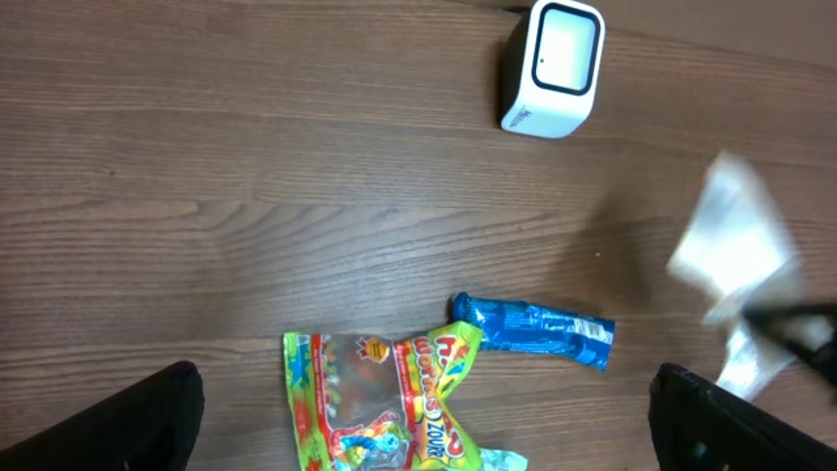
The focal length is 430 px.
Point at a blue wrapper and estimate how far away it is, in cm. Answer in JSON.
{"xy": [525, 327], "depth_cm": 41.9}
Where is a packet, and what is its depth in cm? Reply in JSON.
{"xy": [370, 385], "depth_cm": 36.4}
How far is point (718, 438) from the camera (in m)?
0.07
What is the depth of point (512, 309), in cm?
42.1
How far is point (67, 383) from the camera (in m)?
0.34
